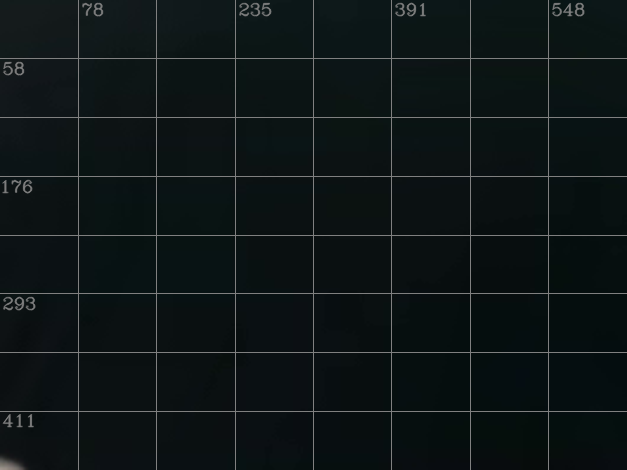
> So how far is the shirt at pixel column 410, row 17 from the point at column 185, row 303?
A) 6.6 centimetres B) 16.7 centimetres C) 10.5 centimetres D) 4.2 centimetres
C
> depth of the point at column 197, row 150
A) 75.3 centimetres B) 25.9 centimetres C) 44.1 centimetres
C
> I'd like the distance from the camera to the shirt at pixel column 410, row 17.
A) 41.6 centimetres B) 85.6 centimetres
A
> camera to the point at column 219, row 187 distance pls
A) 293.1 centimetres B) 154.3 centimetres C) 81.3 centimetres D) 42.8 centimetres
D
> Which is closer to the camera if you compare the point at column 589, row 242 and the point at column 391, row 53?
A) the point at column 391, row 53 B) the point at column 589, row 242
B
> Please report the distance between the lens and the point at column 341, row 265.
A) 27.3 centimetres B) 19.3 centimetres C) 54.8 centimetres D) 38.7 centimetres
D
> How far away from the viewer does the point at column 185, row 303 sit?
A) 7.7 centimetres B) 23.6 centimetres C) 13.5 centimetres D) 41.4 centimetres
D
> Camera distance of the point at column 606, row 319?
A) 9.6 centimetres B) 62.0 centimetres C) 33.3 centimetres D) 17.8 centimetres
C
